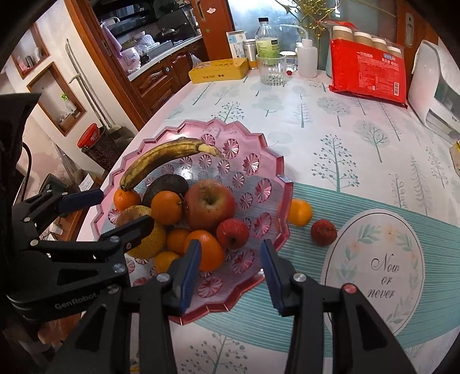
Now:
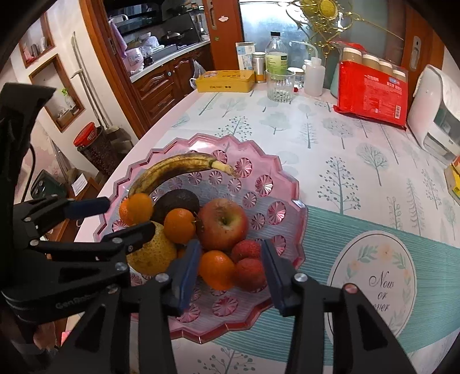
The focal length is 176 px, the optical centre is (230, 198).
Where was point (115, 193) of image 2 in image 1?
[110, 184]
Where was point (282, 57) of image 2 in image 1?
[272, 42]
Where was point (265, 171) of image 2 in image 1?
[252, 149]
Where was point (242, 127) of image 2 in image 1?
[234, 112]
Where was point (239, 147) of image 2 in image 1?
[225, 129]
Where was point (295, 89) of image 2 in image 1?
[289, 72]
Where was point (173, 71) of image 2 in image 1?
[171, 66]
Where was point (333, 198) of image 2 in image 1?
[329, 176]
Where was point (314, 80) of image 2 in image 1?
[307, 62]
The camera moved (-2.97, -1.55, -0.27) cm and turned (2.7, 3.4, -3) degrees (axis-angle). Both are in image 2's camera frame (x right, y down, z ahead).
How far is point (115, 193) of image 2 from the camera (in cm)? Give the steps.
In image 1: (110, 184)
Lens distortion: too large to triangulate
Depth ≈ 23.5 cm
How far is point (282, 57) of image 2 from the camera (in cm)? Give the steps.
In image 1: (272, 42)
Lens distortion: too large to triangulate
Depth ≈ 39.7 cm
